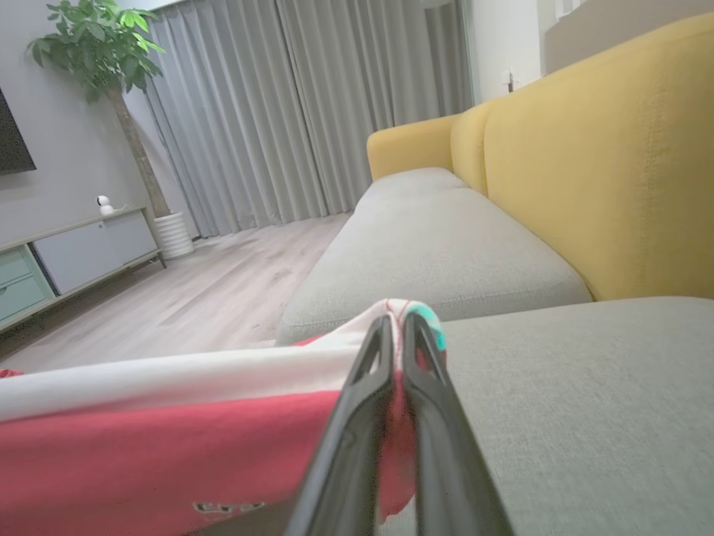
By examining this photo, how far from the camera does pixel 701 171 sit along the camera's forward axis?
0.423 m

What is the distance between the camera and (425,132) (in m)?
2.693

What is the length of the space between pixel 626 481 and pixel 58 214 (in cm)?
334.1

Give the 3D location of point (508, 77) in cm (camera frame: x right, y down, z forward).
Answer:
(86.2, -108.4, 208.1)

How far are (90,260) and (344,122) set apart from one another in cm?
239.3

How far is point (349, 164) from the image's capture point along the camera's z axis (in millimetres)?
3772

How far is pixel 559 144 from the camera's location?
68.6 cm

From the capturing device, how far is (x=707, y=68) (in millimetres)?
400

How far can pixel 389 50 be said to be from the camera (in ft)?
11.224

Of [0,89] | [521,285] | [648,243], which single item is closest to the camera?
[648,243]

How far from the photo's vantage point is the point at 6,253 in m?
1.967

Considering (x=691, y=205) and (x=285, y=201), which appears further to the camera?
(x=285, y=201)

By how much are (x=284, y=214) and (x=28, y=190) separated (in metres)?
2.017

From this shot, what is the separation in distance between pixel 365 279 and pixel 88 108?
3402mm

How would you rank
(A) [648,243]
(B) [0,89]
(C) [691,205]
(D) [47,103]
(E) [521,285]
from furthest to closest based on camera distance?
(D) [47,103]
(B) [0,89]
(E) [521,285]
(A) [648,243]
(C) [691,205]

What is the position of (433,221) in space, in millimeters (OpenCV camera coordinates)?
(211, -128, 1009)

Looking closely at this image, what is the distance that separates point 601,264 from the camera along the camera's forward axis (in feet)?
1.848

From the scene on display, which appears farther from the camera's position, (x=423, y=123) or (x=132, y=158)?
(x=132, y=158)

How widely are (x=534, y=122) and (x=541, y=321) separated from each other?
2.051ft

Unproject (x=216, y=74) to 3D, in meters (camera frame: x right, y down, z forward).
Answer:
(-1.309, -1.803, 3.693)

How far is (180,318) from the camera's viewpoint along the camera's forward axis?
1.867 metres

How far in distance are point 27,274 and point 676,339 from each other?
105.20 inches

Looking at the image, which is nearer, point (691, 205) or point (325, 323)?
point (691, 205)
